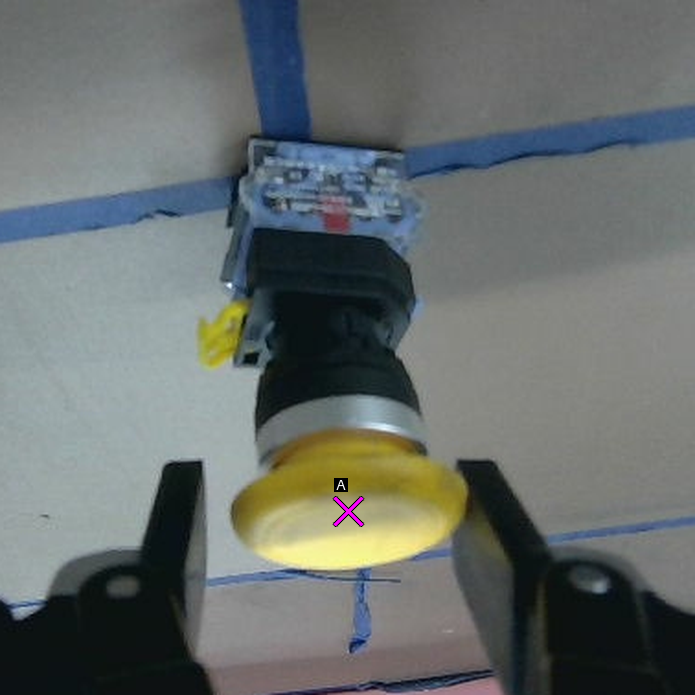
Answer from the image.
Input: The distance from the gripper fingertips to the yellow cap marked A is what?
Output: Approx. 29 mm
